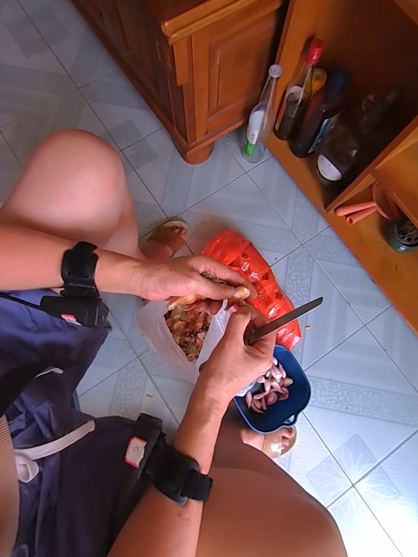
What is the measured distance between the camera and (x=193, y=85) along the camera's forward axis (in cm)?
58.7

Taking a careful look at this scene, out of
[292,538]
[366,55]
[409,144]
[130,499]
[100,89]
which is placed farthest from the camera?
[100,89]

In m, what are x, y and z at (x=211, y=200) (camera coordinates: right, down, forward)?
(0.009, -0.249, 0.832)

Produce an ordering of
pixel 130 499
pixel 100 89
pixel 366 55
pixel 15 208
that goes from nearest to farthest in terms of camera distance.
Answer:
pixel 130 499, pixel 15 208, pixel 366 55, pixel 100 89

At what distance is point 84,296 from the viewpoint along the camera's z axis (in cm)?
30.9

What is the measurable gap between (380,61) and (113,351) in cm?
99.2

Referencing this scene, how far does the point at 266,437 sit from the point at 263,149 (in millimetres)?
847

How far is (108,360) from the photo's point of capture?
2.419ft

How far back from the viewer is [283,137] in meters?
0.812

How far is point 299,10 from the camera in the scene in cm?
50.8

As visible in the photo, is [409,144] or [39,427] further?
[409,144]

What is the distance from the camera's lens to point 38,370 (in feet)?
1.048

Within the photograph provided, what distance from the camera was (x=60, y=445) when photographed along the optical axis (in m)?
0.293

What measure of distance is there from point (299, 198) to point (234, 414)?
26.64 inches

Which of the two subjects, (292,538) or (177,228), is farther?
(177,228)

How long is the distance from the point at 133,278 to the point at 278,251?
590mm

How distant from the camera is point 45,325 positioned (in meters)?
0.361

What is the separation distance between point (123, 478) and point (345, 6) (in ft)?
3.229

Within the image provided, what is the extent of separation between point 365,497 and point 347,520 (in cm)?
7.4

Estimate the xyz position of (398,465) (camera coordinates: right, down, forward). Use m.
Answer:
(0.507, 0.500, 0.698)

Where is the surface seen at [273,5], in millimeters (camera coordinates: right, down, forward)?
(128, -545, 521)

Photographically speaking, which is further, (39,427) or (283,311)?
(283,311)

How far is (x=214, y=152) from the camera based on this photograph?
2.876 feet
